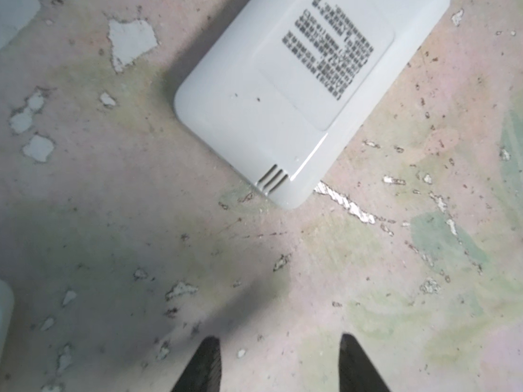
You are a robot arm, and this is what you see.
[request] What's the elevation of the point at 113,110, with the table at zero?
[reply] About 0.0 cm.
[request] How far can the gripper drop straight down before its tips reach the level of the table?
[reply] About 2.8 cm.
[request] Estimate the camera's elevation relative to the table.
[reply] About 11.4 cm.
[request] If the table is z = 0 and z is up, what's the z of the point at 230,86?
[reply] About 1.7 cm.
